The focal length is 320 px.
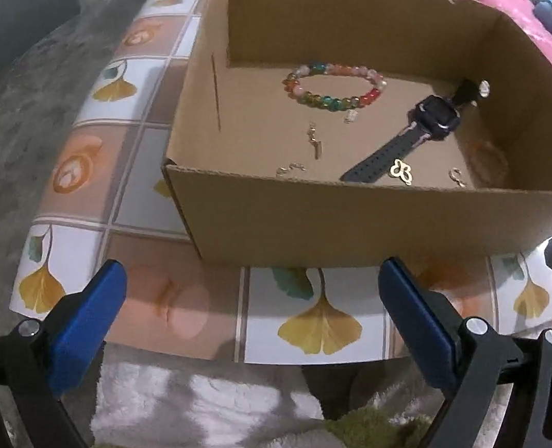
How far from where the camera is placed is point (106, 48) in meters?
0.967

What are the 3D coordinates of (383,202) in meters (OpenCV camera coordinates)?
(0.042, -0.007, 0.119)

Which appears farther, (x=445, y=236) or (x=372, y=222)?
(x=445, y=236)

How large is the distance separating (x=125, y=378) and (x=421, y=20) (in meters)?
0.422

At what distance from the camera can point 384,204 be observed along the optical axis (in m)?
0.122

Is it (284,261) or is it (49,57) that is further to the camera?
(49,57)

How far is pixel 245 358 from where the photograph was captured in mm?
183

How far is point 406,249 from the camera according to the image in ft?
0.586

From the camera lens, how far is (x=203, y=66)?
151mm

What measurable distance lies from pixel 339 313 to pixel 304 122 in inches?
6.29

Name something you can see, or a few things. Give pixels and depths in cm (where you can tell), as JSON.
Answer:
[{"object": "open cardboard box", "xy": [354, 219], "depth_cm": 13.4}, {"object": "gold hoop earring", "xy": [457, 175]}, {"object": "gold clover charm", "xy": [400, 170], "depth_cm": 24.9}, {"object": "pale orange bracelet", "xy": [489, 160]}, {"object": "multicoloured bead bracelet", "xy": [333, 85]}, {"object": "black smartwatch", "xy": [415, 131], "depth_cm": 26.1}]

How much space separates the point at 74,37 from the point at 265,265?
1.437 m

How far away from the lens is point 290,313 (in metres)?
0.198

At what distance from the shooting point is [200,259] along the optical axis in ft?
0.675

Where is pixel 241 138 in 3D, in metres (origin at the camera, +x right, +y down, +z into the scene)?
(-0.028, -0.069, 0.250)

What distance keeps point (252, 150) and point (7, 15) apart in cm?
143.6

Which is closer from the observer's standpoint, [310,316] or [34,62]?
[310,316]

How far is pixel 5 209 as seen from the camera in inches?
26.31
